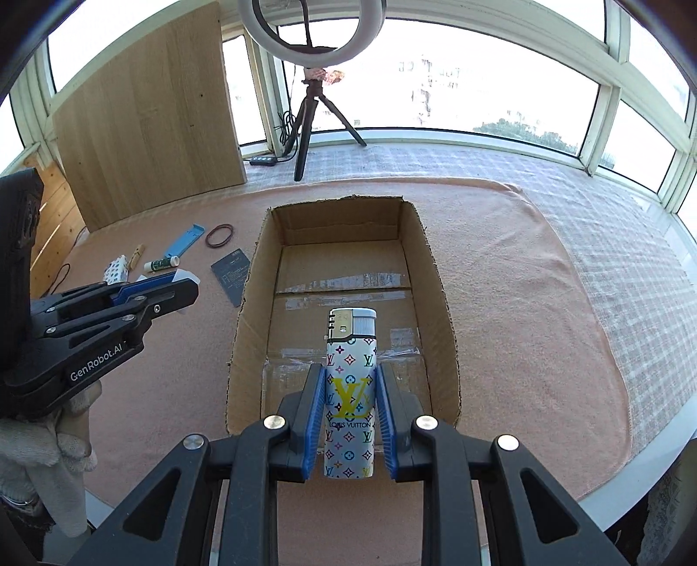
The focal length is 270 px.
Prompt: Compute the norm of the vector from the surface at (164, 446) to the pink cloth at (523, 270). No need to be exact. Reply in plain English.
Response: Straight line: 49cm.

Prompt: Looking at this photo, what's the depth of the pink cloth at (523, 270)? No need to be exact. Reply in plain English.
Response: About 31cm.

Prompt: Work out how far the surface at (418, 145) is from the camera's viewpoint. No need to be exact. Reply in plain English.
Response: Estimated at 53cm.

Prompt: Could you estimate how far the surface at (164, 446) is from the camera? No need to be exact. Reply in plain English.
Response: Its depth is about 21cm.

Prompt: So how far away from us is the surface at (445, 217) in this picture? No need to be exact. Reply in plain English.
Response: About 37cm from the camera.

